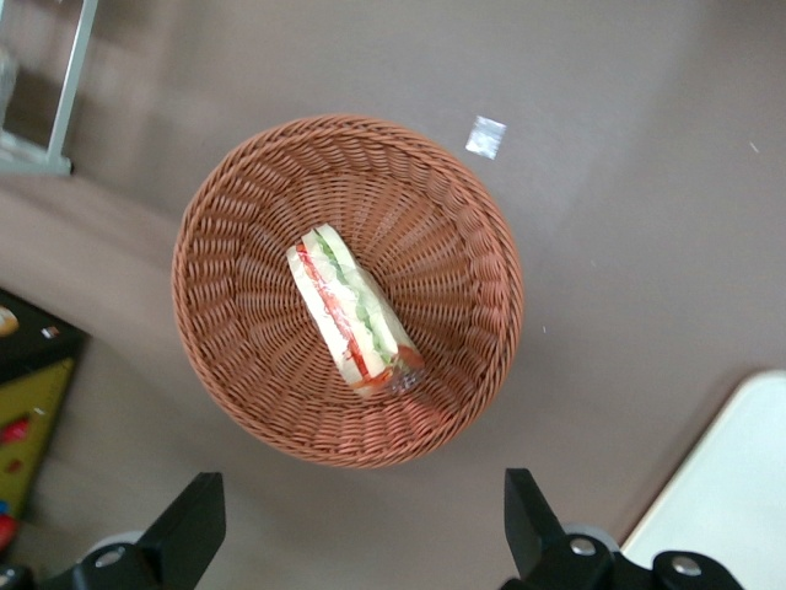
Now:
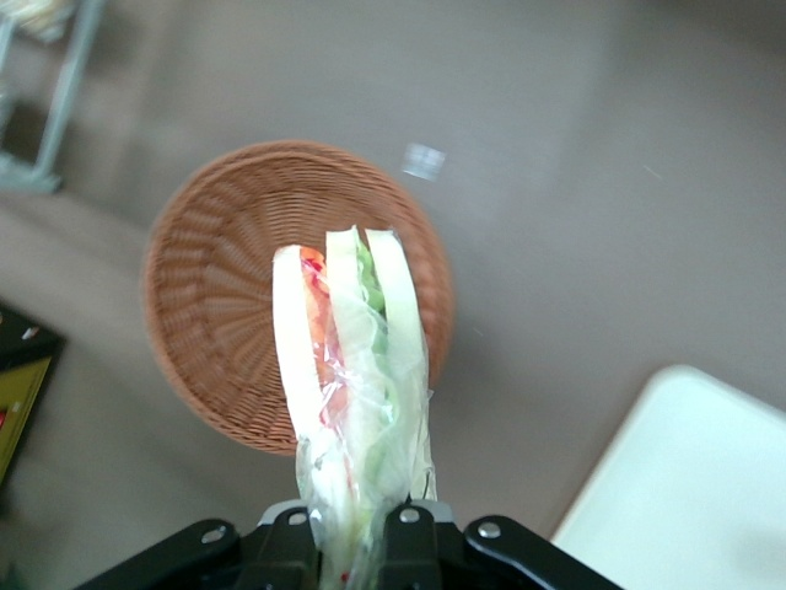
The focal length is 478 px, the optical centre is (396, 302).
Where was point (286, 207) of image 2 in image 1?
[328, 190]
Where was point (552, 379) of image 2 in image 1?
[626, 381]
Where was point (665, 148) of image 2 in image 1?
[774, 116]
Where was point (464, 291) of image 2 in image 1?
[530, 285]
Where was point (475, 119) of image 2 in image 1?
[548, 86]
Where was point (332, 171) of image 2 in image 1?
[385, 149]
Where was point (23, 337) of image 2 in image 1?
[46, 336]
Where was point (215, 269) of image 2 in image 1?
[249, 261]
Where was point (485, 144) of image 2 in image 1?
[559, 115]
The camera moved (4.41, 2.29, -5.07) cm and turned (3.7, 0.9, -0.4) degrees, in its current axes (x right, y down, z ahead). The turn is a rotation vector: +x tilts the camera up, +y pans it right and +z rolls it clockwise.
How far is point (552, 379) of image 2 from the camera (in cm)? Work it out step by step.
Same point in image 1: (626, 381)
Lens distortion: small
With the camera's turn undone = (626, 381) rotated by (-3.7, -0.9, 0.4) degrees = (619, 414)
Disparity in x = 619 - 552 = 67 px
Pixels from centre = 619 - 396 = 223 px
Depth = (focal length × move right - pixels from centre × move ahead) / disparity = (478 × 4.41 - 223 × (-5.07)) / 67 = (2107.98 - (-1130.61)) / 67 = 3238.59 / 67 = 48.3 cm
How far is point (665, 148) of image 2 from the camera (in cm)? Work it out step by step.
Same point in image 1: (774, 116)
Lens distortion: small
With the camera's turn undone = (774, 116) rotated by (-3.7, -0.9, 0.4) degrees = (755, 155)
Disparity in x = 755 - 665 = 90 px
Pixels from centre = 755 - 396 = 359 px
Depth = (focal length × move right - pixels from centre × move ahead) / disparity = (478 × 4.41 - 359 × (-5.07)) / 90 = (2107.98 - (-1820.13)) / 90 = 3928.11 / 90 = 43.6 cm
